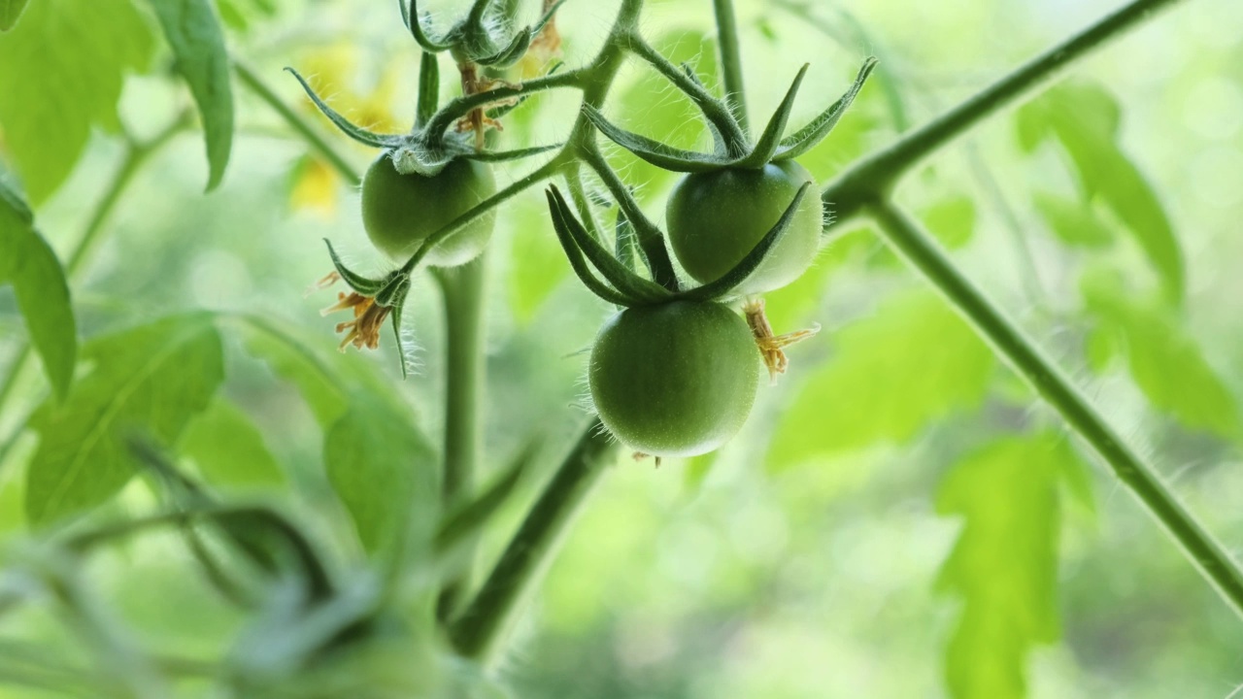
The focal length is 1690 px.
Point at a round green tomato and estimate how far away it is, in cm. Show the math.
Location: (674, 377)
Edges: (590, 389), (758, 363)
Span in pixels = √((758 - 590)² + (389 - 363)²) = 170 px
Physical span ≈ 2.0 cm
Distance from the camera = focal length × physical span / span in pixels = 1690 × 2.0 / 170 = 19.9 cm
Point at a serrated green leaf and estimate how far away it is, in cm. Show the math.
Location: (1003, 560)
Edges: (986, 697), (1018, 438)
Span in pixels = √((1018 - 986)² + (697 - 438)²) = 261 px
Physical span ≈ 5.0 cm
Distance from the camera = focal length × physical span / span in pixels = 1690 × 5.0 / 261 = 32.4 cm
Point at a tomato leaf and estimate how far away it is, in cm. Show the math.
Location: (887, 381)
Edges: (769, 450), (973, 331)
Span in pixels = √((973 - 769)² + (450 - 331)²) = 236 px
Physical span ≈ 5.0 cm
Distance from the camera = focal length × physical span / span in pixels = 1690 × 5.0 / 236 = 35.8 cm
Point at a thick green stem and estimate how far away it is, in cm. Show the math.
Location: (462, 394)
Edges: (445, 618), (467, 262)
Span in pixels = √((467 - 445)² + (618 - 262)²) = 357 px
Physical span ≈ 6.3 cm
Distance from the camera = focal length × physical span / span in pixels = 1690 × 6.3 / 357 = 29.8 cm
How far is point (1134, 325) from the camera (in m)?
0.346
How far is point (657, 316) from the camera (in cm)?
19.4
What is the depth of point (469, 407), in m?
0.300
